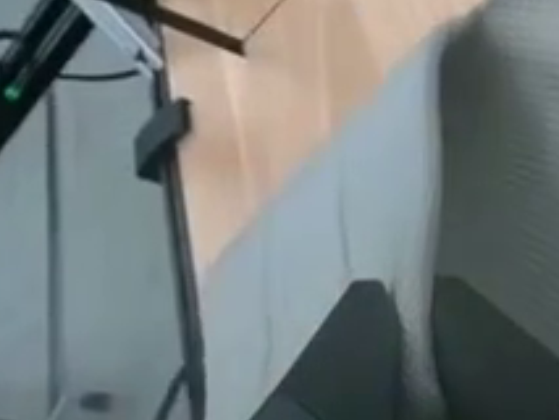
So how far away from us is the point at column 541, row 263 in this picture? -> 123 mm or so.
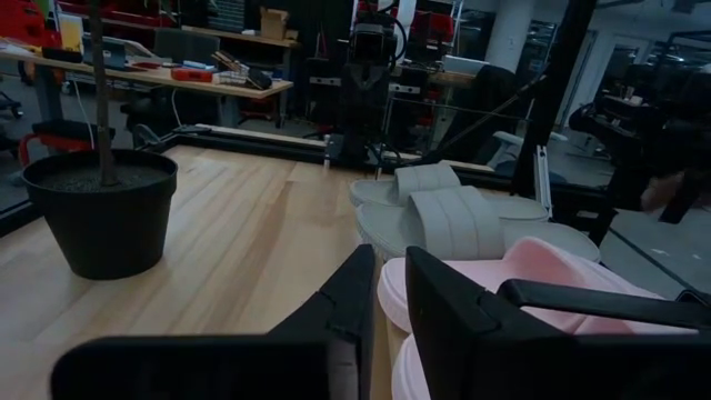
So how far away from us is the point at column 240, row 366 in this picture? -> 34 mm or so.
